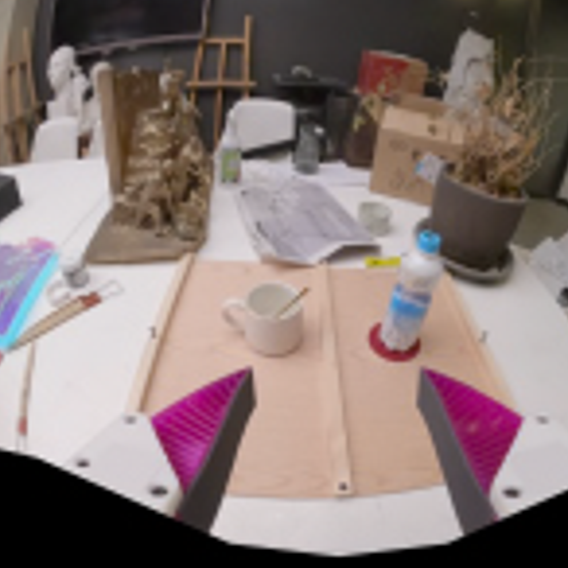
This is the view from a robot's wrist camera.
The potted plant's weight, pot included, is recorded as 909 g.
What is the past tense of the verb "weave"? The past tense of "weave" is usually "wove".
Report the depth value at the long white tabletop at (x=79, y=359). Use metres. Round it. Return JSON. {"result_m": 0.5}
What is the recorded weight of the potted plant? 909 g
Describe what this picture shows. A gripper with two magenta and dark grey fingers faces a wooden board holding a mug and a plastic bottle, on a cluttered white table in what looks like an art studio.
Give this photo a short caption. Gripper at a cluttered studio table
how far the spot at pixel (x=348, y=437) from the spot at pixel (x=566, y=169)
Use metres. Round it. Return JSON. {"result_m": 4.2}
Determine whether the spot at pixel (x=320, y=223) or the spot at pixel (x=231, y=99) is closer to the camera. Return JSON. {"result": "spot at pixel (x=320, y=223)"}
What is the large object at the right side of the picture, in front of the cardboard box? It is a dark grey pot holding a dry, twiggy plant.
